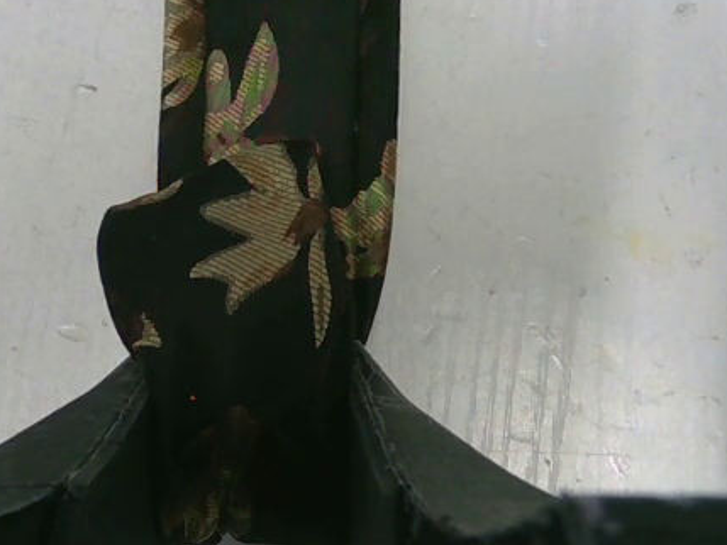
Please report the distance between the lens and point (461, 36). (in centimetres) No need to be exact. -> 16 cm.
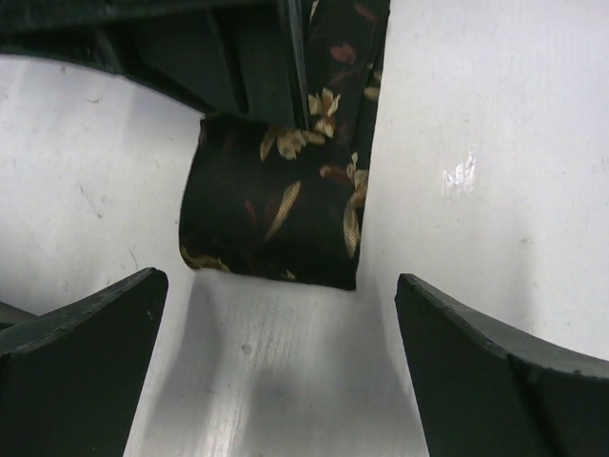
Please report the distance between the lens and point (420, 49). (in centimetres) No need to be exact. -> 21 cm.
